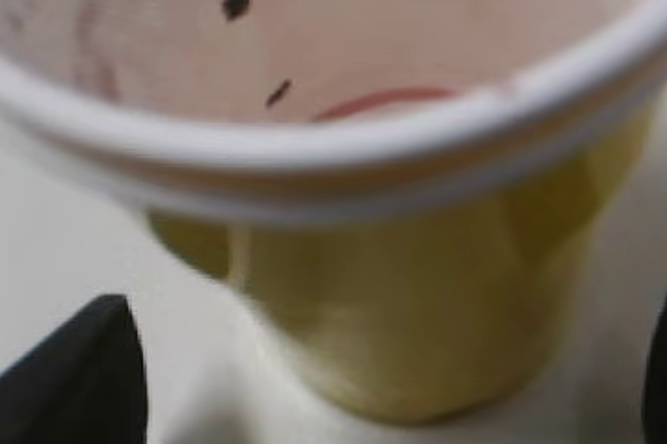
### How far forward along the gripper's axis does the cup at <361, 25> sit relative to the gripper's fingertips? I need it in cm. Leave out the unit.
2.3

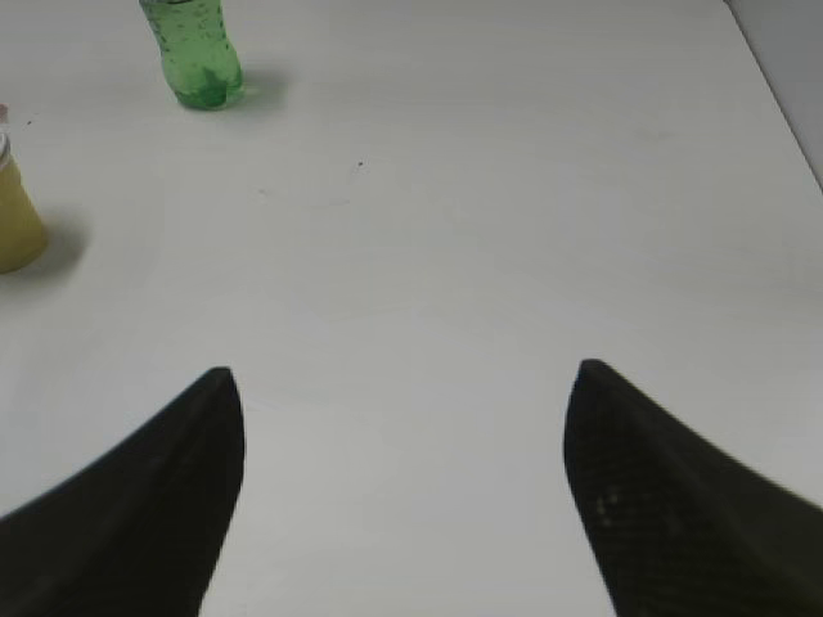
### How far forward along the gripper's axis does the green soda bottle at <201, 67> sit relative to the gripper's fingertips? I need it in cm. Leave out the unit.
41.3

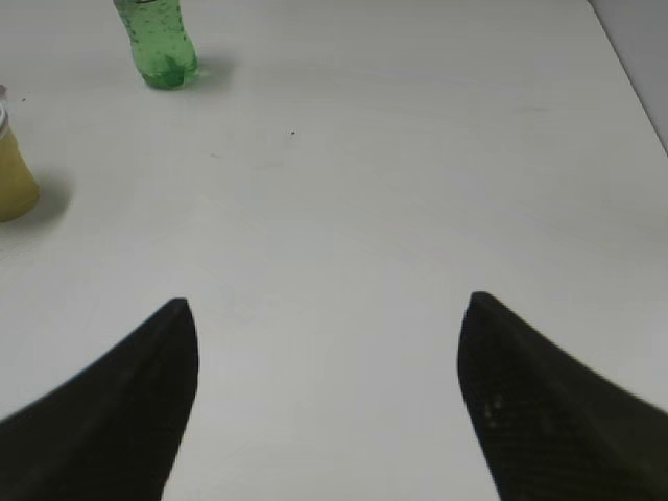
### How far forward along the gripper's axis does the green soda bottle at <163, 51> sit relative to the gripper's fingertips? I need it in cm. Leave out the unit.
41.1

